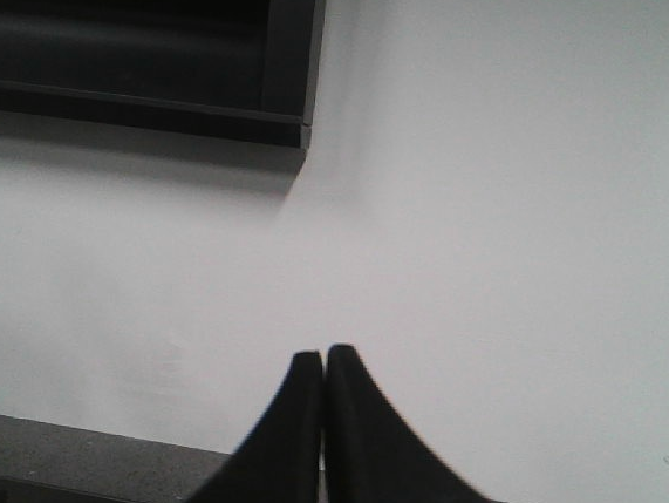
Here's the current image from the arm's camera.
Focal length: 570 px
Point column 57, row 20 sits 49.6 cm from the camera.
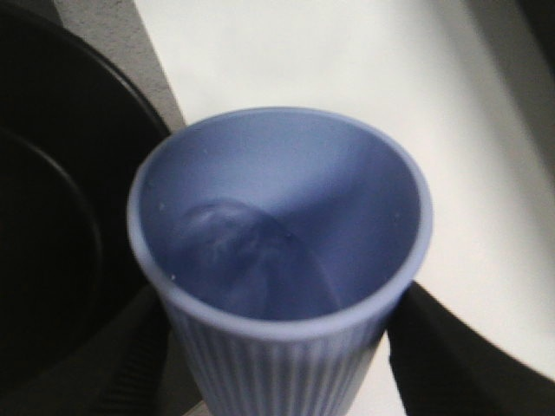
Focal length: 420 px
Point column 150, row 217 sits 12.2 cm from the camera.
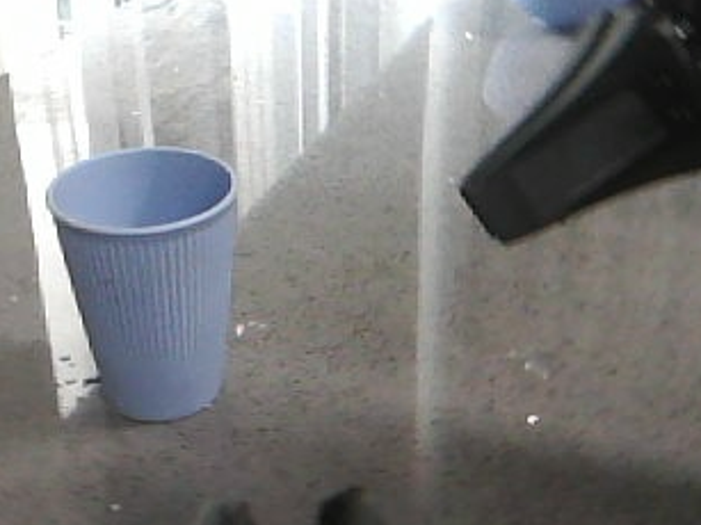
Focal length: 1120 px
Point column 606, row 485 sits 47.9 cm from the camera.
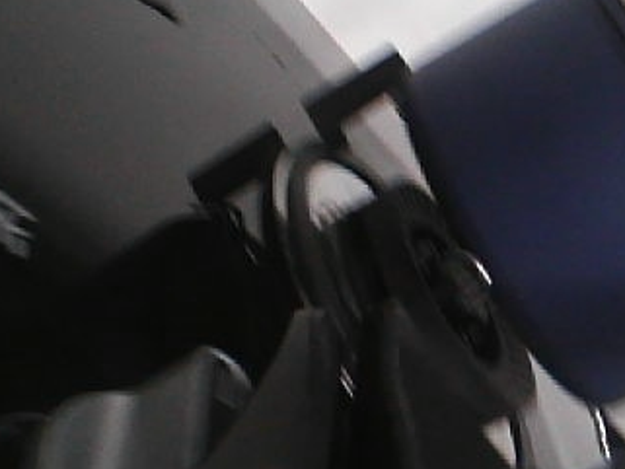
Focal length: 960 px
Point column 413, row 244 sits 33.7 cm from the camera.
